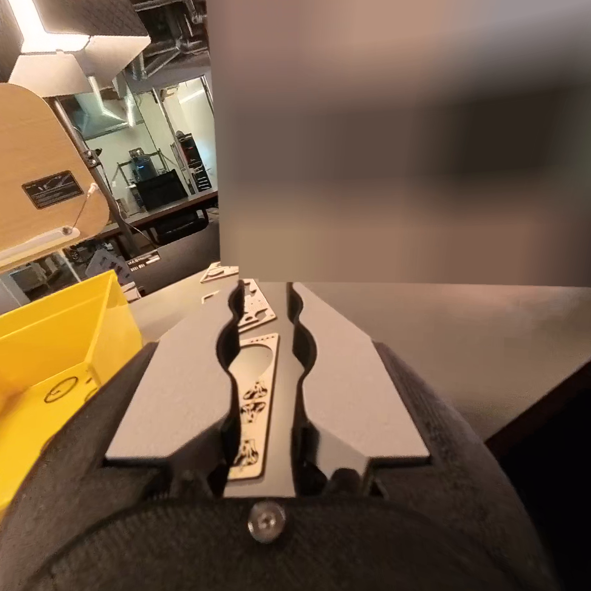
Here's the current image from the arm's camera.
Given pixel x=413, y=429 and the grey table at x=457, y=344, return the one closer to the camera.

Pixel x=413, y=429

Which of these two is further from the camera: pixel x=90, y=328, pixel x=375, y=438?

Pixel x=90, y=328

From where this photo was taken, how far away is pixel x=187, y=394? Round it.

About 7 cm

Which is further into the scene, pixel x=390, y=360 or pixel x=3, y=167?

Pixel x=3, y=167

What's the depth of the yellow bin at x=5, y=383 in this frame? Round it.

About 36 cm

